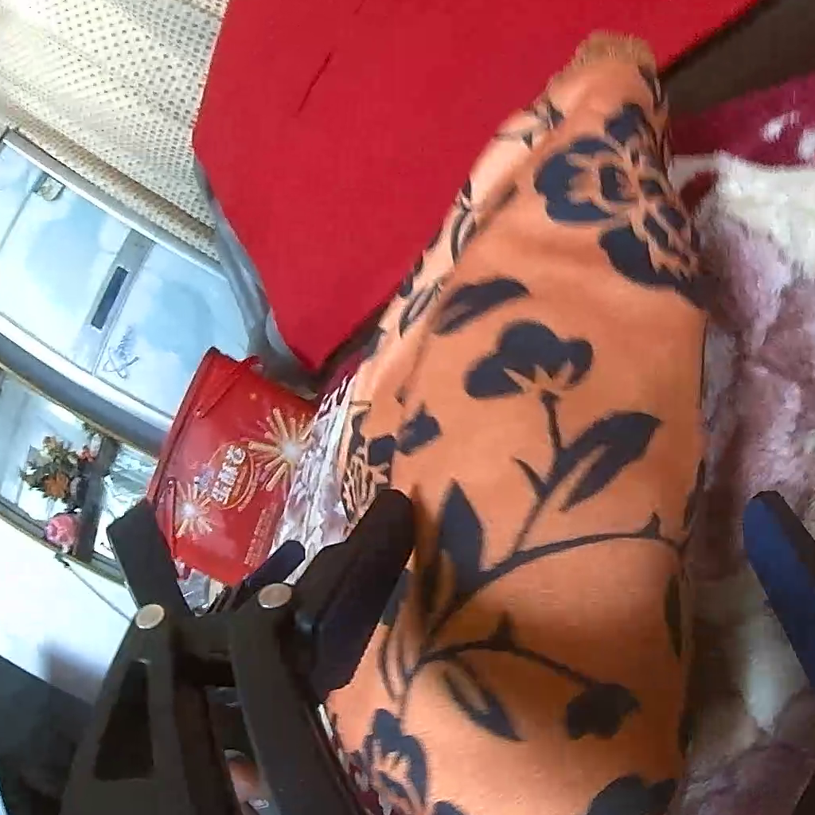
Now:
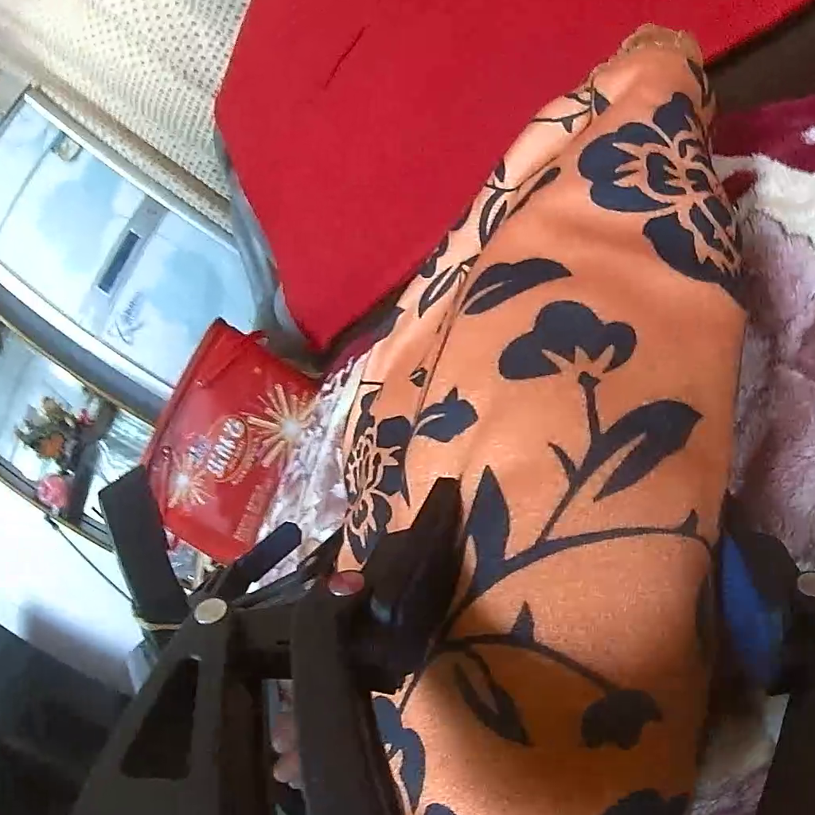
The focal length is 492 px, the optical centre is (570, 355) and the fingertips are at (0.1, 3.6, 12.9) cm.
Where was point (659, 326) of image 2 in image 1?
[616, 338]
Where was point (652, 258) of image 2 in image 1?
[608, 270]
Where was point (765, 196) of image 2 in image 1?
[726, 195]
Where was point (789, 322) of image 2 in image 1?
[754, 319]
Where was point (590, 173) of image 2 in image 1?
[546, 190]
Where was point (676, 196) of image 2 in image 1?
[630, 206]
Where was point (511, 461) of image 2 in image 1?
[482, 477]
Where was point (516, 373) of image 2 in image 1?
[482, 393]
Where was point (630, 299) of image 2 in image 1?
[587, 314]
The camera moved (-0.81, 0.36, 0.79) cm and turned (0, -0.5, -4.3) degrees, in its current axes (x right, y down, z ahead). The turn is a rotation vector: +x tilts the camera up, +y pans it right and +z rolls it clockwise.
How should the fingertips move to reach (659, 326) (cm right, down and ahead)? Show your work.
In image 1: (616, 338)
Lens distortion: small
Without the rotation = (616, 338) rotated by (0, 0.5, 4.3) degrees = (621, 342)
Parallax in x = 621 - 659 = -38 px
Pixels from centre = 621 - 570 = 51 px
Depth = (focal length * move right - pixels from centre * move ahead) / parallax = (492 * (-0.81) - 51 * 0.79) / (-38) = (-398.52 - 40.29) / (-38) = -438.81 / (-38) = 11.5 cm
Right of the camera = (x - centre x) * depth / focal length = (659 - 570) * 11.5 / 492 = 2.1 cm
Down from the camera = (y - centre y) * depth / focal length = (326 - 355) * 11.5 / 492 = -0.7 cm
Offset = (right, down, depth) - fingertips = (2.1, -0.7, 11.5) - (0.1, 3.6, 12.9) = (2.0, -4.3, -1.4) cm
Would the fingertips close on that exact spot? no
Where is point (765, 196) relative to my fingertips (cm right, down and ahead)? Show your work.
In image 1: (726, 195)
Lens distortion: too large to triangulate
Depth by eye: about 18.9 cm
Right of the camera: about 8.2 cm
Down from the camera: about -6.7 cm
Offset = (right, down, depth) - fingertips = (8.2, -6.7, 18.9) - (0.1, 3.6, 12.9) = (8.1, -10.3, 6.0) cm
Would the fingertips close on that exact spot? no
